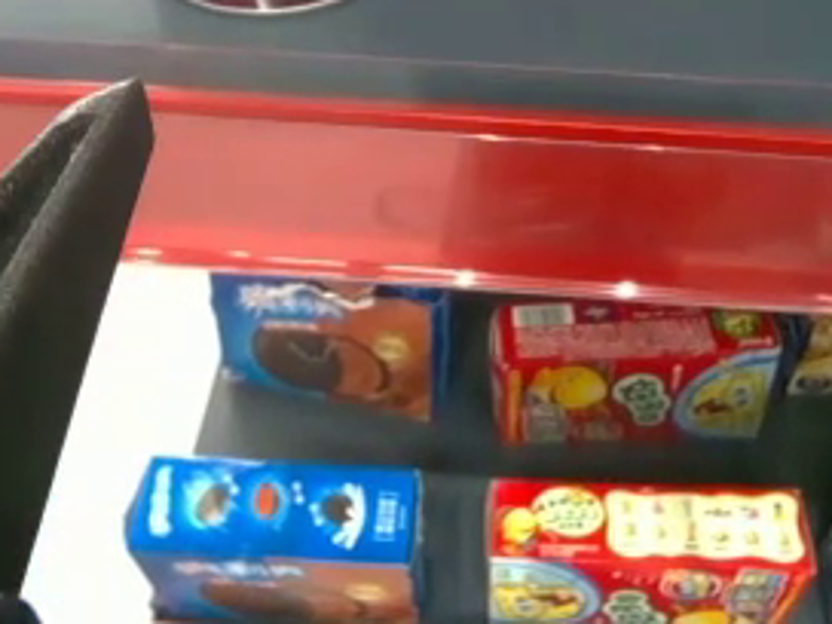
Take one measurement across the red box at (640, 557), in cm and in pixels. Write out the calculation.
True size: about 15.5 cm
Opposite edges: (490, 553), (811, 563)
Apparent size = sqrt((811 - 490)^2 + (563 - 553)^2) = 321 px
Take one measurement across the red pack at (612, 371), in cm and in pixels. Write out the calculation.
True size: about 16.2 cm
Opposite edges: (494, 371), (781, 371)
Apparent size = 781 - 494 = 287 px
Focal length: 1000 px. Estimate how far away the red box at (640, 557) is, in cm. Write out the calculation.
Depth = focal length * true size / apparent size = 1000 * 15.5 / 321 = 48.3 cm
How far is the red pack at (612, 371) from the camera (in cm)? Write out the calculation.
Depth = focal length * true size / apparent size = 1000 * 16.2 / 287 = 56.4 cm
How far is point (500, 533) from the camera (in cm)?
48.9
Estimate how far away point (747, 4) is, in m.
0.226
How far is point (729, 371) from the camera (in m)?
0.563
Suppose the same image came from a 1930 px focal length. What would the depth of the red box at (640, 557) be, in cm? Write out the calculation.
Depth = focal length * true size / apparent size = 1930 * 15.5 / 321 = 93.2 cm
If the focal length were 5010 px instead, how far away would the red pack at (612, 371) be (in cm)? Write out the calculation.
Depth = focal length * true size / apparent size = 5010 * 16.2 / 287 = 282.8 cm
